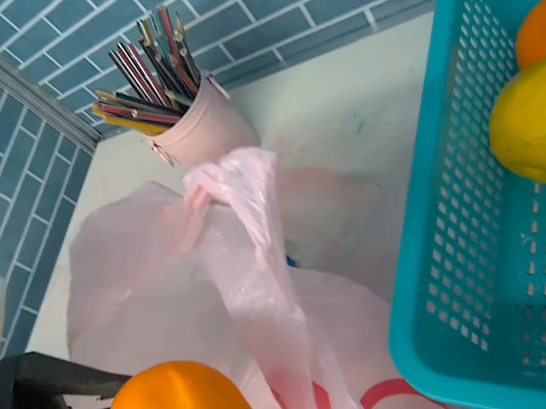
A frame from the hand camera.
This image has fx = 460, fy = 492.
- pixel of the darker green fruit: not in the image
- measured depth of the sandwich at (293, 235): not found
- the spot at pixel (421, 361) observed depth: 27 centimeters
